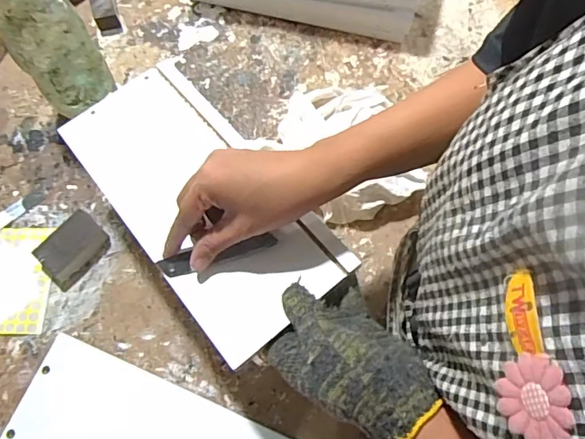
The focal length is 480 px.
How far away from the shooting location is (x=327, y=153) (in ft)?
1.156

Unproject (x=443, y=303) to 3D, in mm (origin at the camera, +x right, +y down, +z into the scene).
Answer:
(95, 53, 304)

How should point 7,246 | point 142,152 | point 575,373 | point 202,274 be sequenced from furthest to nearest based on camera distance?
1. point 7,246
2. point 142,152
3. point 202,274
4. point 575,373

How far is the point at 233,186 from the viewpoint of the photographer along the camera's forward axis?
35.1cm

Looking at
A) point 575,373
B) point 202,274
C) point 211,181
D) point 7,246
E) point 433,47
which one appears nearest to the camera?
point 575,373

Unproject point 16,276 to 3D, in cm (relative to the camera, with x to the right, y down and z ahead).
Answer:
(-29.7, 6.1, 51.9)

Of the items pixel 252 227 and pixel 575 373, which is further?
pixel 252 227

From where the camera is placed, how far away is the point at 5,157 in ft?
1.874

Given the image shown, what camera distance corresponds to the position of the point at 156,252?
1.316ft

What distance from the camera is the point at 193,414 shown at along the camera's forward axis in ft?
1.528

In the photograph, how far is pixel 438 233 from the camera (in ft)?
0.998

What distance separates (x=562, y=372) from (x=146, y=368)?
1.294 feet

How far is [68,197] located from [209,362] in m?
0.253

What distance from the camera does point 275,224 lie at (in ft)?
1.178

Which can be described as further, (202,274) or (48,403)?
(48,403)

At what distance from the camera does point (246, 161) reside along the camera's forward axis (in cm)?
35.8

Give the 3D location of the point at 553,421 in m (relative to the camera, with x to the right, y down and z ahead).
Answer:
(0.107, 0.083, 0.198)

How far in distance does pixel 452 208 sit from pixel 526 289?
0.259 feet

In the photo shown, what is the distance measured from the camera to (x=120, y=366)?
48.4cm

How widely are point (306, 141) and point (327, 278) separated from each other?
0.193 m

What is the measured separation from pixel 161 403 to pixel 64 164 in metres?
0.299

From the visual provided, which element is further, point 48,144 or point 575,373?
point 48,144

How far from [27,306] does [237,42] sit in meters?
0.398
